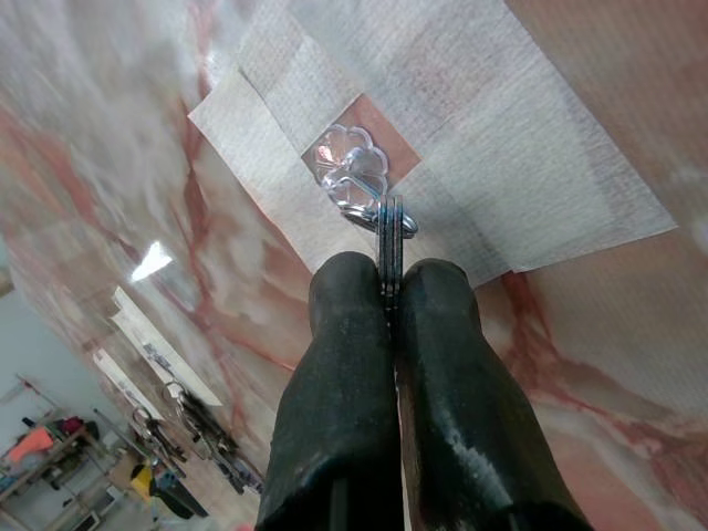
Of point [685, 113] and point [163, 104], the one sitting further away is point [163, 104].
Point [495, 372] appears at a camera distance of 7.0 cm.
The nearer to the camera, of point [289, 176] and point [576, 85], is point [576, 85].
The distance from the camera to point [568, 111] is 8.0 cm.
Point [142, 101] is at a depth of 16.3 cm.
